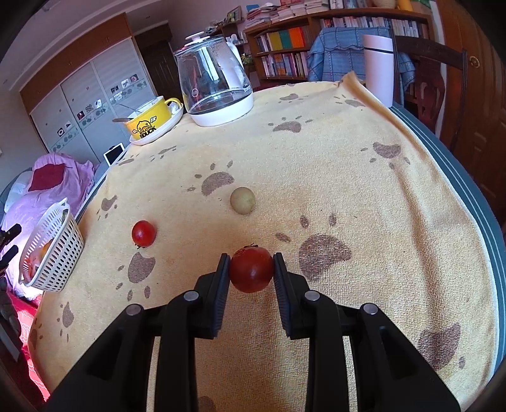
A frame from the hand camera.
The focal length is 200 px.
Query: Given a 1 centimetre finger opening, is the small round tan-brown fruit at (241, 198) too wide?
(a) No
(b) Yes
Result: (b)
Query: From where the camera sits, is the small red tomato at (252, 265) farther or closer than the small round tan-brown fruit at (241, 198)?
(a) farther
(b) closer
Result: (b)
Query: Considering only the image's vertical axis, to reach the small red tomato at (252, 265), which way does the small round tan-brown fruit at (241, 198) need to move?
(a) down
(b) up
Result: (a)
